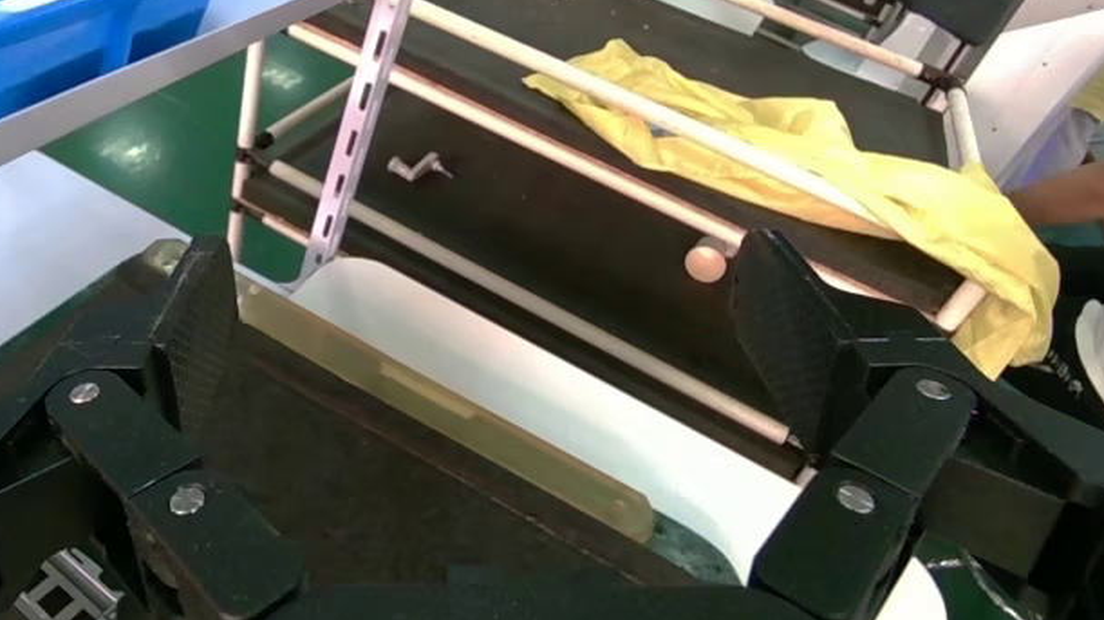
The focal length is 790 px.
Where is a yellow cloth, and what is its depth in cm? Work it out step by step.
Position in the image: (826, 154)
Edge pixels: (605, 44), (1052, 311)
Size in the image = √((1052 − 605)² + (311 − 44)²) = 521 px
Real size ≈ 69.4 cm
Distance = focal length × real size ÷ size in the image = 790 × 69.4 ÷ 521 = 105.2 cm
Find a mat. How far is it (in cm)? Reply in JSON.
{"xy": [392, 499], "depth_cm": 52.6}
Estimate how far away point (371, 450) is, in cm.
55.3
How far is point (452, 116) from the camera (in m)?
1.732
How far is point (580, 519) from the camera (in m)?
0.547
